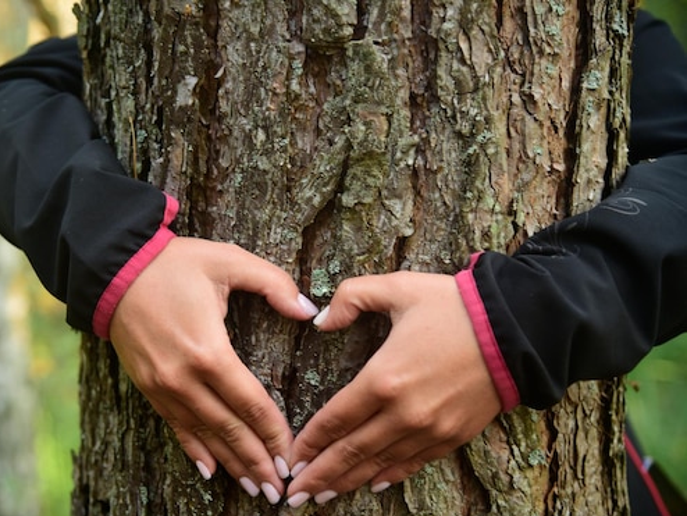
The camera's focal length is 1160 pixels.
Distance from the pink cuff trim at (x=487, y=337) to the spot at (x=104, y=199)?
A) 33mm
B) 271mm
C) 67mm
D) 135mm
B) 271mm
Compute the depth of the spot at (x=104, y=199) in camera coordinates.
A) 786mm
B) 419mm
A) 786mm
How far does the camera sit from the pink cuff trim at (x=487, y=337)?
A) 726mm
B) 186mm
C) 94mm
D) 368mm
A) 726mm
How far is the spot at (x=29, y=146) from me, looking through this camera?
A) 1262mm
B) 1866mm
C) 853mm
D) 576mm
C) 853mm
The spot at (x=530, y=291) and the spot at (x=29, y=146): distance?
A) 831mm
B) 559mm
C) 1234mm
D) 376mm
D) 376mm
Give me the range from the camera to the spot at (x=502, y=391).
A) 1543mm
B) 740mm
B) 740mm
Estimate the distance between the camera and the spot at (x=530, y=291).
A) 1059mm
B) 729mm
B) 729mm
